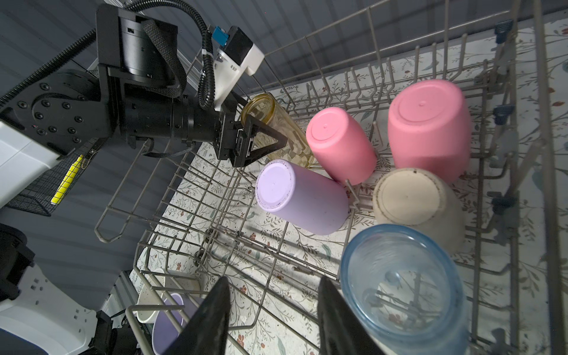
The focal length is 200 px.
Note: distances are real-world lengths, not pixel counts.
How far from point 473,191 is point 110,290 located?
1004 millimetres

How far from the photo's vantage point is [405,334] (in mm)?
105

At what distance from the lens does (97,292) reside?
0.67 m

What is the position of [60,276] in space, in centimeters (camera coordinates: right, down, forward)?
(-64.5, 29.5, 60.2)

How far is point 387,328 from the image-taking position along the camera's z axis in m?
0.11

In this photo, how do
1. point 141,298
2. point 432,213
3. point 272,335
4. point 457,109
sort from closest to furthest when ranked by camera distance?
1. point 432,213
2. point 457,109
3. point 272,335
4. point 141,298

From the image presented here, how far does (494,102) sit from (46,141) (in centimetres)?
55.5

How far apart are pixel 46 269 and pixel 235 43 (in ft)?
2.69

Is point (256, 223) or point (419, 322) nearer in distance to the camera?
point (419, 322)

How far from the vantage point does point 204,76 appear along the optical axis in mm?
212

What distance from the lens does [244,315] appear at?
0.36 m

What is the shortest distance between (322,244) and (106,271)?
0.77 m

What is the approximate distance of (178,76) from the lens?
0.726 feet

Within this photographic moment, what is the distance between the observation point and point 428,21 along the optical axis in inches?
15.17

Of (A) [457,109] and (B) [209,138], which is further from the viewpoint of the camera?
(B) [209,138]

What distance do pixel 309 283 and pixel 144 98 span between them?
335mm

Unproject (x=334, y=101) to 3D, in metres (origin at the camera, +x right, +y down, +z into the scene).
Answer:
(0.147, -0.161, 0.480)

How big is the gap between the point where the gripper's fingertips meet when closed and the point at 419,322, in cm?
8.3

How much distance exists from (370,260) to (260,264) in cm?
29.8

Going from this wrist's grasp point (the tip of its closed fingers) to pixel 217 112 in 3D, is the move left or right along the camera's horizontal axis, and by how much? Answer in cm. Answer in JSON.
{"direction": "left", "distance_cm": 7.4}

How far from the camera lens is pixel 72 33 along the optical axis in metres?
0.57

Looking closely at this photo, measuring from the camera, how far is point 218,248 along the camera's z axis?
482mm

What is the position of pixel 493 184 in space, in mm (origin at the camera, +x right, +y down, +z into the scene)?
(274, 14, 248)

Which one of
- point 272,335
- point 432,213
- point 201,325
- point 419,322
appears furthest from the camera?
point 272,335

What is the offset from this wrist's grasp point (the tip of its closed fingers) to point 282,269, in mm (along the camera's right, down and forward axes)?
(18, 115, 267)

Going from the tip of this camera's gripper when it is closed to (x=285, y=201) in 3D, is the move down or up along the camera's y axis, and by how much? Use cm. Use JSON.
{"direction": "up", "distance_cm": 2.1}

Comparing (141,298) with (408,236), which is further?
(141,298)
